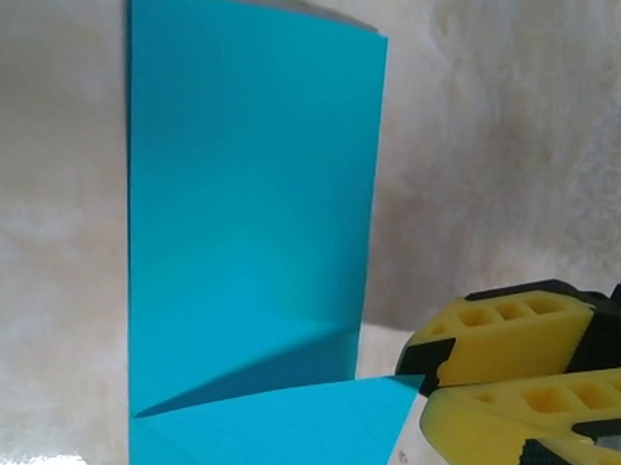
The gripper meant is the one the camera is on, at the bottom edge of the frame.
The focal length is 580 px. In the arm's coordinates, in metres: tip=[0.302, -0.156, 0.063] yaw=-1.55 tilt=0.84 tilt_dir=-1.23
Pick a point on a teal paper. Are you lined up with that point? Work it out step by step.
Teal paper: pixel (262, 446)
Where the gripper would land, going straight down: (66, 372)
Error right in the picture ~ 0.065 m
Error up in the picture ~ -0.044 m
Picture right, in the arm's axes = (cos(yaw), sin(yaw)) = (cos(-1.55), sin(-1.55)) = (0.021, -1.000)
Picture up, in the arm's axes = (-sin(yaw), cos(yaw)) = (1.000, 0.021)
Move = error right * picture right + error up * picture up = 0.065 * (0.021, -1.000) + (-0.044) * (1.000, 0.021) = (-0.043, -0.066) m
Goal = tip + move = (0.302, -0.156) + (-0.043, -0.066) = (0.259, -0.222) m
Distance to move = sqrt((-0.043)**2 + (-0.066)**2) = 0.079 m
Lined up (within 0.02 m)? 0.079 >= 0.02, so no
